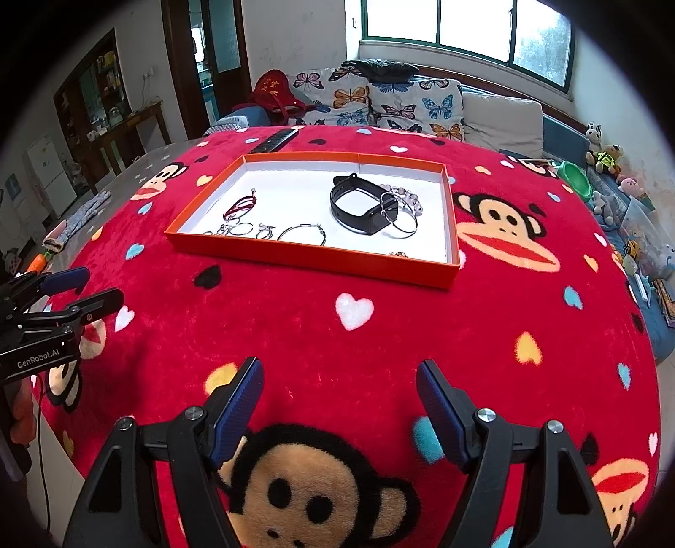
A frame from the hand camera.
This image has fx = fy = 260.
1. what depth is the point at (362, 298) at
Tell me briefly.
The point at (362, 298) is at a depth of 20.5 centimeters.
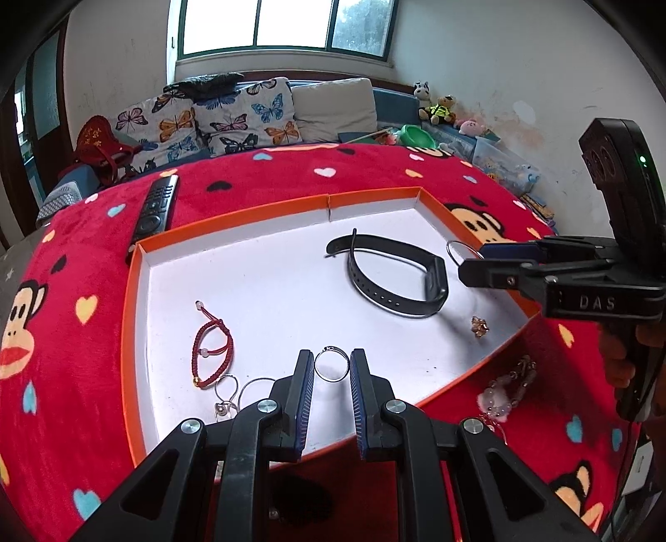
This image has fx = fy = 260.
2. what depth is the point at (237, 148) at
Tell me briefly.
The point at (237, 148) is at a depth of 115.4 centimeters.
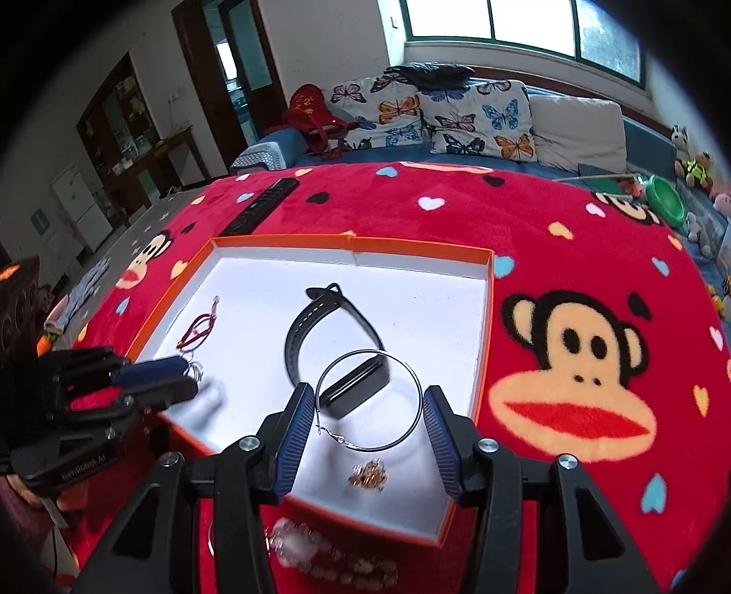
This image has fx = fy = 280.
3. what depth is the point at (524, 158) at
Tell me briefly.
The point at (524, 158) is at a depth of 105.3 centimeters.
